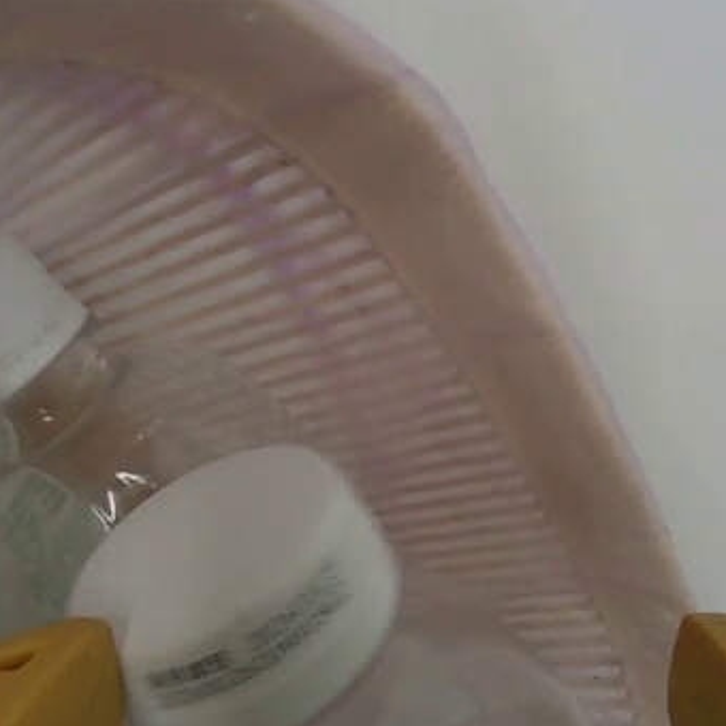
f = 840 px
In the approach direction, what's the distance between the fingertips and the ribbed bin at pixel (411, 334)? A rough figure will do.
About 8 cm.
